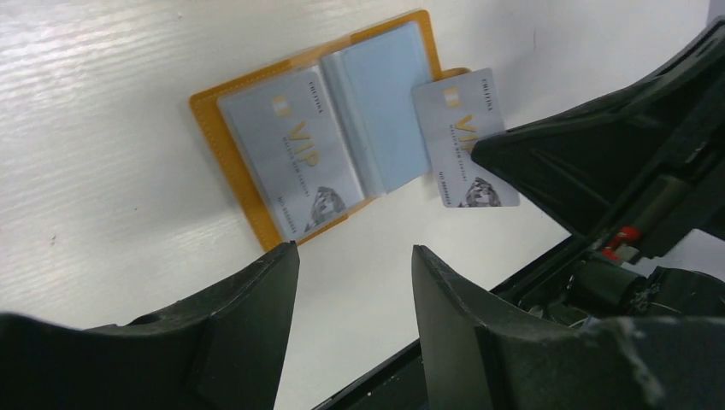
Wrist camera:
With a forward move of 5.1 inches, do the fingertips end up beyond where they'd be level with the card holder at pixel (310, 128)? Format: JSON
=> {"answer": true}
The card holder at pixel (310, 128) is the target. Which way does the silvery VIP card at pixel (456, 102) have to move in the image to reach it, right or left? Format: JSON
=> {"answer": "left"}
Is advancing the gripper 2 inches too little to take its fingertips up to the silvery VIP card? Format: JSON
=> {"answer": true}
